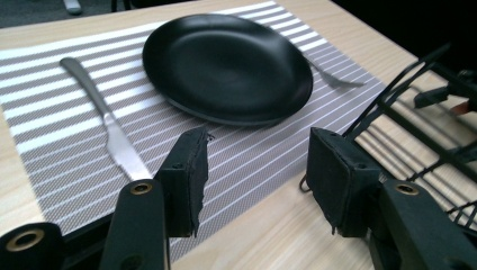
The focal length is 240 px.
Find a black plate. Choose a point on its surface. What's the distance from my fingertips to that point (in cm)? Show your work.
Where the fingertips would meet: pixel (260, 149), depth: about 11.2 cm
Black plate: pixel (227, 70), depth: about 31.5 cm
Ahead = object depth - fingertip depth = 31.5 - 11.2 = 20.3 cm
Right of the fingertips: about -2.3 cm
Down from the fingertips: about -9.0 cm
Distance = sqrt(ahead^2 + right^2 + down^2) = sqrt(20.3^2 + (-2.3)^2 + (-9.0)^2) = 22.3 cm
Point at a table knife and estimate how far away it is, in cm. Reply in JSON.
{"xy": [122, 150], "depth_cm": 22.7}
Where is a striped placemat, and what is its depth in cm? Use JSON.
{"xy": [257, 154], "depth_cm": 25.3}
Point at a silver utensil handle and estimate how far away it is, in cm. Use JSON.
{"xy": [72, 64], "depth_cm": 27.6}
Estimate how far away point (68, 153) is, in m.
0.217
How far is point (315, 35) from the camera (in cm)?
42.7
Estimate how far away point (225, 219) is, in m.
0.208
